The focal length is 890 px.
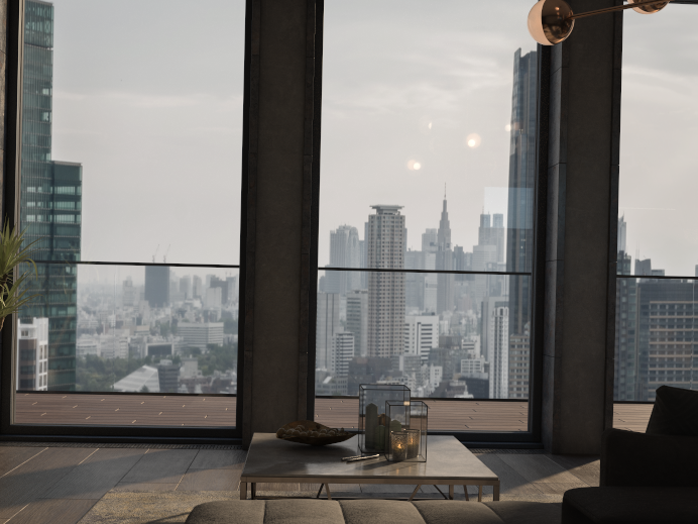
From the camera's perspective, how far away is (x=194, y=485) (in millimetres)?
4368

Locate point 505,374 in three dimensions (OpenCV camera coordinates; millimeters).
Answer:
(1022, 731, 5787)

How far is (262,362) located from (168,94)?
5.96 feet

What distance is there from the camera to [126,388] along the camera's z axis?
564cm

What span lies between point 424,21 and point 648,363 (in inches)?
105

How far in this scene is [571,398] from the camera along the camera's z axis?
554 cm

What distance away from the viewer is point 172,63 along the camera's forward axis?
5.73 metres

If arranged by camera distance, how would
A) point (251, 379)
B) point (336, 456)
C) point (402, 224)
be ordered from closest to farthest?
1. point (336, 456)
2. point (251, 379)
3. point (402, 224)

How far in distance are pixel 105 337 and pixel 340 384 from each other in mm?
1528

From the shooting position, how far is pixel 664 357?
5.85 m

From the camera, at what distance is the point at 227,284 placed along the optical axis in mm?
5699

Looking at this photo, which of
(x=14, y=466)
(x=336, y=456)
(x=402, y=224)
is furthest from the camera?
(x=402, y=224)

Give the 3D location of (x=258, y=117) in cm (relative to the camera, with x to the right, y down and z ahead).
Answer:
(-55, -88, 548)

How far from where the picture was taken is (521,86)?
586 centimetres

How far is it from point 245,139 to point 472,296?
5.81 feet

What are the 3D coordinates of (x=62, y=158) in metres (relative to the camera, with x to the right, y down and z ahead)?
(-1.82, -0.66, 5.66)

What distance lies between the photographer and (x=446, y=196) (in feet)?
19.0

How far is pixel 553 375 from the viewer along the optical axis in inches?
217

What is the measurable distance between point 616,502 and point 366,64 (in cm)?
446

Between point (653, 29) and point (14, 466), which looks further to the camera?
point (653, 29)

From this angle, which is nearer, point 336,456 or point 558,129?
point 336,456

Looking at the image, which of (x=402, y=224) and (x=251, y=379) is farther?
(x=402, y=224)

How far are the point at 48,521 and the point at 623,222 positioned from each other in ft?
13.1
